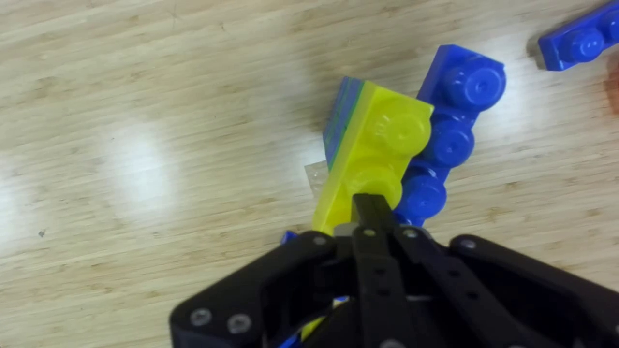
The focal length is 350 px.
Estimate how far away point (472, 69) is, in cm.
16.9
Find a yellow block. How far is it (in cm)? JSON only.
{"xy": [388, 131], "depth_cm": 16.4}
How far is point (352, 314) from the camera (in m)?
0.090
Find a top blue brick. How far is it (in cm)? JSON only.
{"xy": [574, 44], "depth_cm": 28.8}
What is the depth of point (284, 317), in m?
0.106
